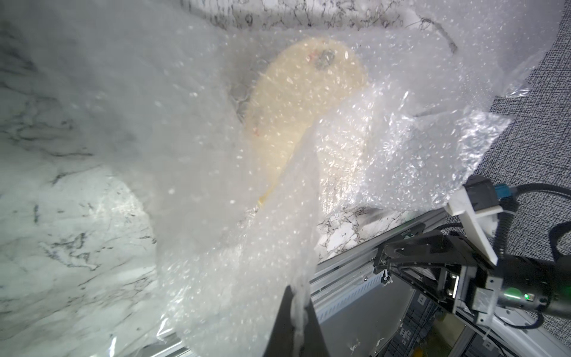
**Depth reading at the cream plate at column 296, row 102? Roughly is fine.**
17 centimeters.

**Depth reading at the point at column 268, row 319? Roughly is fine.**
7 centimeters.

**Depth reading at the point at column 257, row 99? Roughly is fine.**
15 centimeters.

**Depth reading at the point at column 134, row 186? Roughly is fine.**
13 centimeters.

